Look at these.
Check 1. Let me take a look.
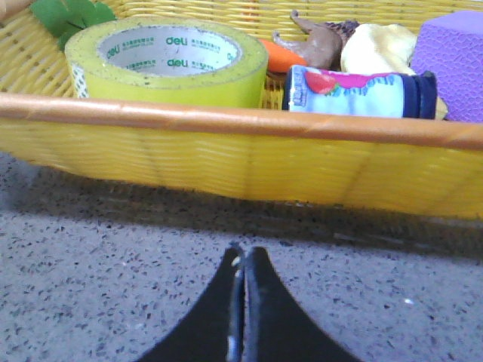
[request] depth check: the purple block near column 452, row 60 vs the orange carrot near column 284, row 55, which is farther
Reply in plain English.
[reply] The orange carrot is more distant.
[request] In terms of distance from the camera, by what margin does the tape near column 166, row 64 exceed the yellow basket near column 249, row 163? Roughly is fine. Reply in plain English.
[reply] Around 11 cm, I think.
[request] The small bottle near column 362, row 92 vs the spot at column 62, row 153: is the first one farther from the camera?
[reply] yep
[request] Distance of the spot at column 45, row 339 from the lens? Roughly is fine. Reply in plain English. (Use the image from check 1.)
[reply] Approximately 14 cm.
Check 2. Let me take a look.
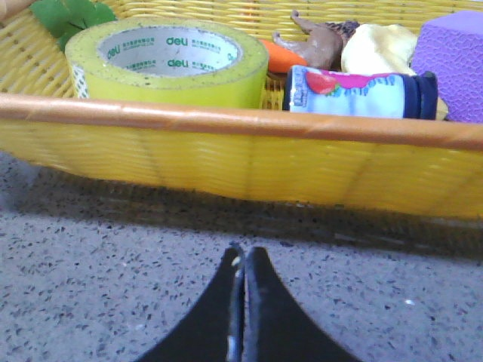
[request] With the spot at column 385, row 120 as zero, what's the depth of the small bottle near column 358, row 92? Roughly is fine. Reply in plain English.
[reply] Just about 7 cm.
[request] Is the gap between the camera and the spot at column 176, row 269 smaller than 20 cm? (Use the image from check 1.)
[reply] yep
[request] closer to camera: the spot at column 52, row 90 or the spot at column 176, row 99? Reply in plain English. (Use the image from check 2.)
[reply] The spot at column 176, row 99 is nearer.
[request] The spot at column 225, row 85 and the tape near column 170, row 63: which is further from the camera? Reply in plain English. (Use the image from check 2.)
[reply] The tape near column 170, row 63 is farther.
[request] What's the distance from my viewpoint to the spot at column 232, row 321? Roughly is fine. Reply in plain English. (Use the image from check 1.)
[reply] 8 cm.
